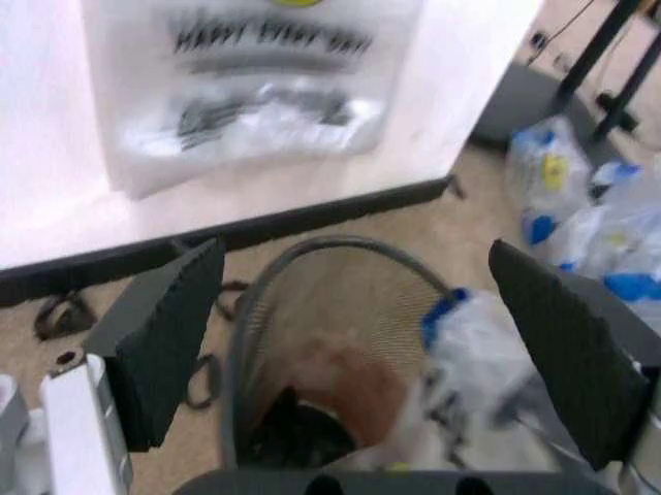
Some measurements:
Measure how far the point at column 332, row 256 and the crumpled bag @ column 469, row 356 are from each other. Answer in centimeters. 13.0 cm
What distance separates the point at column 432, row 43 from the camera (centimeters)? 51.0 cm
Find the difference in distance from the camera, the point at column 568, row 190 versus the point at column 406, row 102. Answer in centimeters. 18.8 cm
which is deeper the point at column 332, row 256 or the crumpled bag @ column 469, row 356 The point at column 332, row 256
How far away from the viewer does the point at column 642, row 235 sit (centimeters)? 64.9 cm
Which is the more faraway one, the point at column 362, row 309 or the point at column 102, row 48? The point at column 362, row 309
